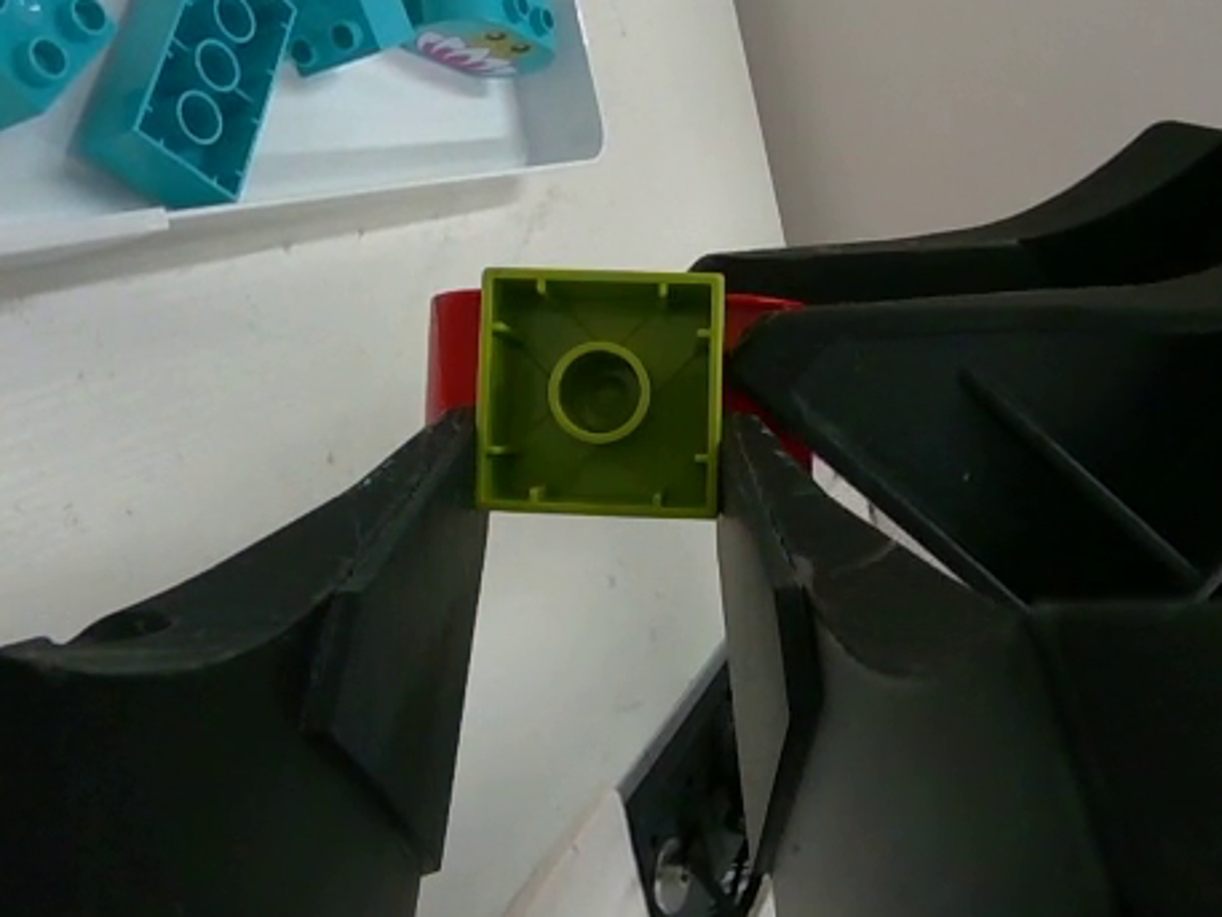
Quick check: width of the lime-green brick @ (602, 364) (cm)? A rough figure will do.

Approximately 3 cm.

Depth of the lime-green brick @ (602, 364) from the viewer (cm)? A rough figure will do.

Depth: 14 cm.

